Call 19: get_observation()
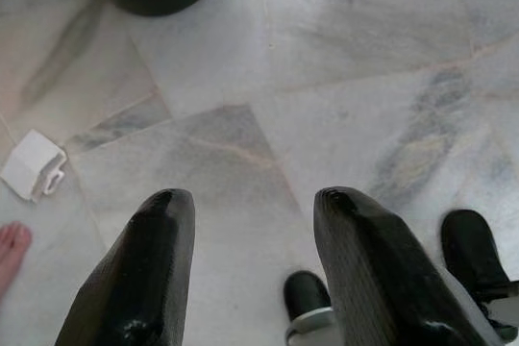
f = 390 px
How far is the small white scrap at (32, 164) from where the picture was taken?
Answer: Roughly 68.0 centimeters.
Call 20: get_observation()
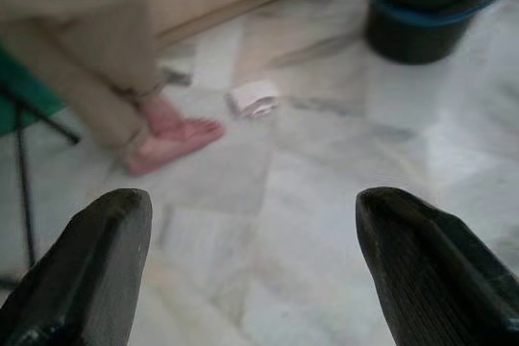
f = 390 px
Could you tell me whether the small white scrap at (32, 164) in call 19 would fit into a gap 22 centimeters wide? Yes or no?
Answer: Yes.
